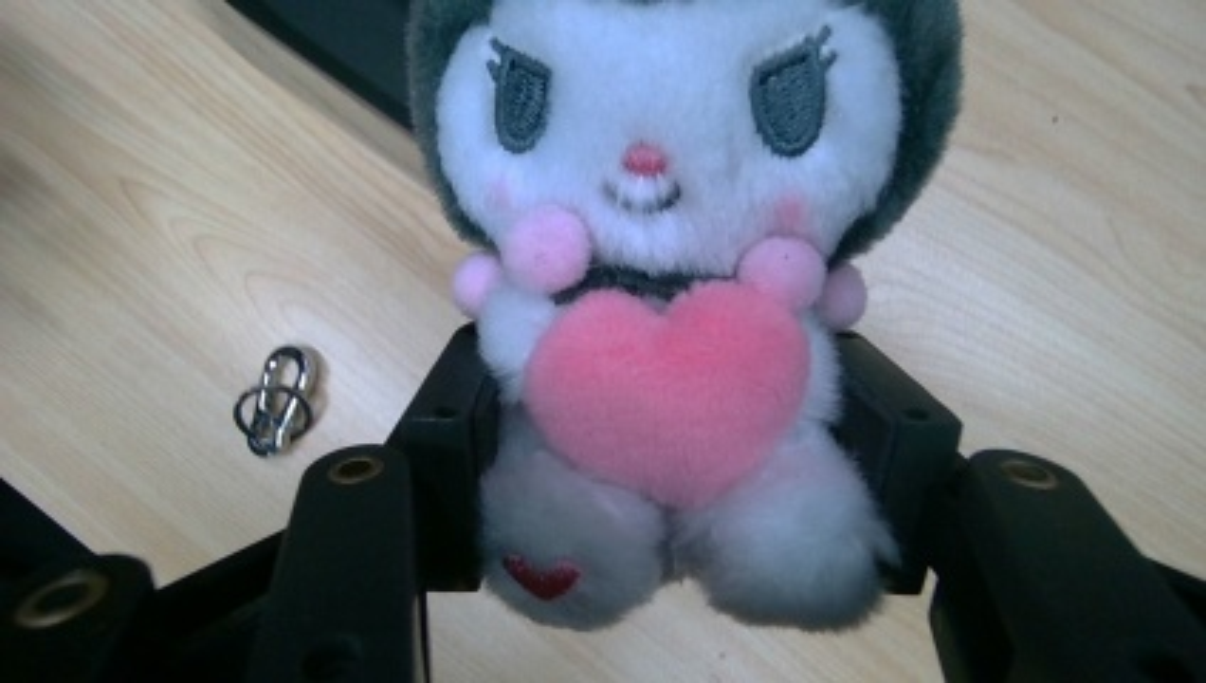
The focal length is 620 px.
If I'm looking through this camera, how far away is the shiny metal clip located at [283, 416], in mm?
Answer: 257 mm
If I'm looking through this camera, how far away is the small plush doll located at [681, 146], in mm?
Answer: 60 mm
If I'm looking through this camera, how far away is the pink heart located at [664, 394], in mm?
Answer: 58 mm
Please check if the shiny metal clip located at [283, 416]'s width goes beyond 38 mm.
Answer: Nope
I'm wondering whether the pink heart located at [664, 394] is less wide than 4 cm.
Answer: Yep
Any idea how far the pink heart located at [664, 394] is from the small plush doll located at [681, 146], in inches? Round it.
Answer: 1 in
